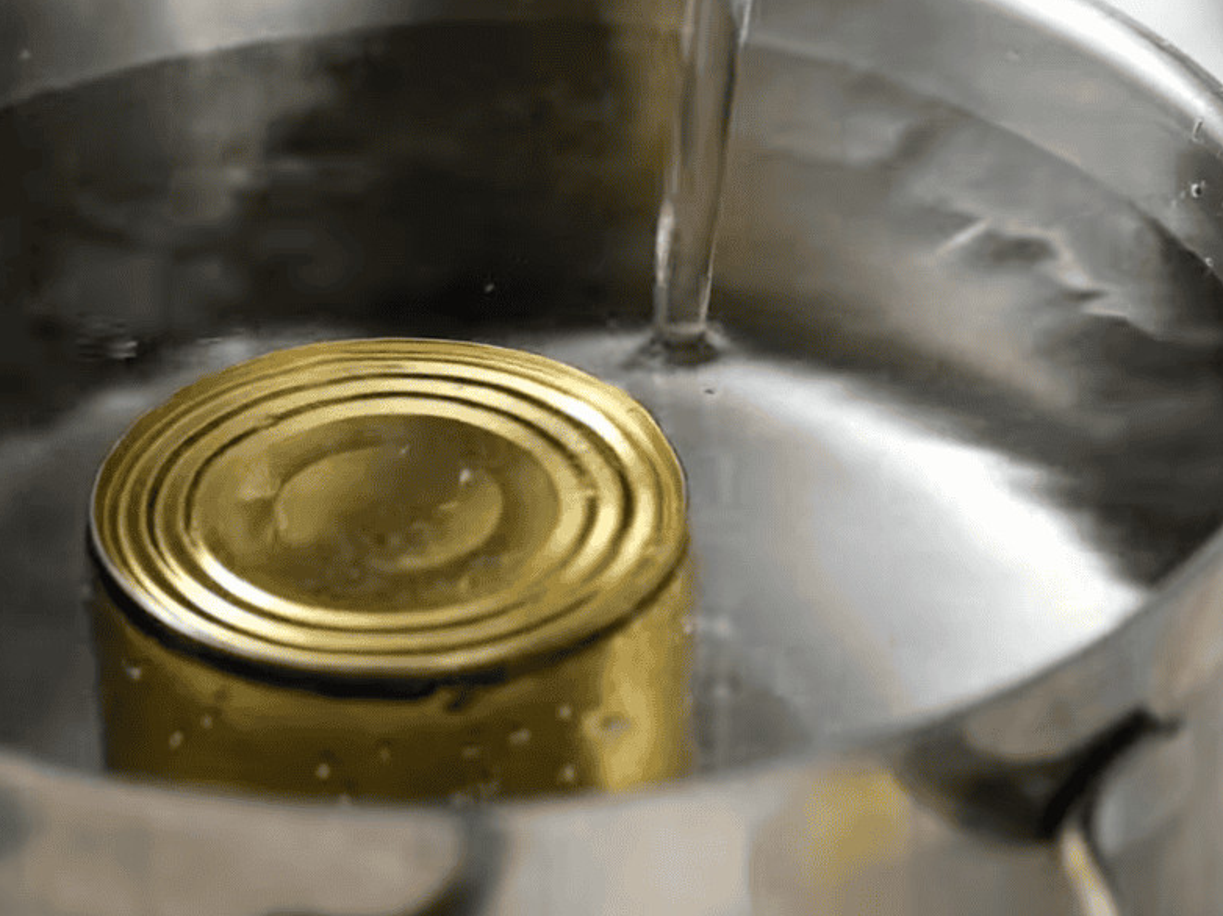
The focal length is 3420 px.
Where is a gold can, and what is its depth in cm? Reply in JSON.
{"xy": [396, 577], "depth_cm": 42.8}
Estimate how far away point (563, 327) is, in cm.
51.8
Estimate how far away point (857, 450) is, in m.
0.508
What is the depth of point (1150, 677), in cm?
32.8
